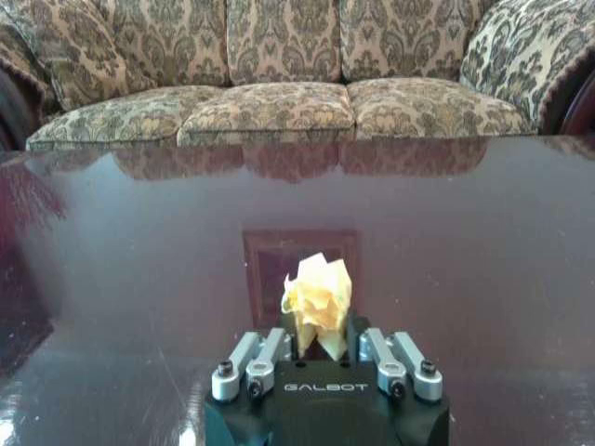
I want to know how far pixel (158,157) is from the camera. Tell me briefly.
I'd estimate 0.591 meters.
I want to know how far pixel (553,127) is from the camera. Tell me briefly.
I'd estimate 0.883 meters.
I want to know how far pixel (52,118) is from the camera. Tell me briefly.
I'd estimate 1.070 meters.
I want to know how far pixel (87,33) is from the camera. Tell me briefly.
I'd estimate 1.200 meters.
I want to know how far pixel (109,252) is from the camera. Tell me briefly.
I'd estimate 0.346 meters.
